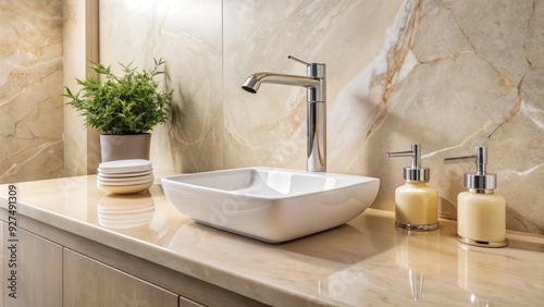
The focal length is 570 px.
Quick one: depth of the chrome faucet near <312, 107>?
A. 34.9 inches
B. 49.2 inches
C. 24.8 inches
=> B.
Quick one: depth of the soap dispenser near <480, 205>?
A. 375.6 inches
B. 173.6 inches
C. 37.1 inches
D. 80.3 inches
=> C.
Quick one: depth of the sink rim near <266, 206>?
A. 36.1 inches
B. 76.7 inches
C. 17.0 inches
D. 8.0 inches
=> A.
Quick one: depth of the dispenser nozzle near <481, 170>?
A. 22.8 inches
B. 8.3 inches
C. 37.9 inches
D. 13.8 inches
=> C.
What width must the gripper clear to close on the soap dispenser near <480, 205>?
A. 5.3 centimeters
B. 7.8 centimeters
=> B.
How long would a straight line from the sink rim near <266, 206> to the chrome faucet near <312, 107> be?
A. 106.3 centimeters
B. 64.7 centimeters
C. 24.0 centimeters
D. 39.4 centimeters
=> D.
